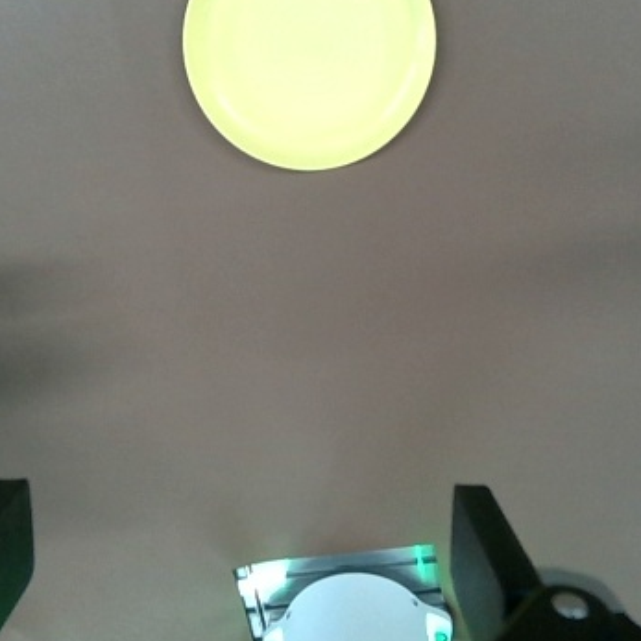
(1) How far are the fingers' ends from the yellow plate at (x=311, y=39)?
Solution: Approx. 0.427m.
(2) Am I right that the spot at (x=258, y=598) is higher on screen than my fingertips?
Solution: No.
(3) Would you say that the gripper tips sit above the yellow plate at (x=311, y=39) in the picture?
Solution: No.
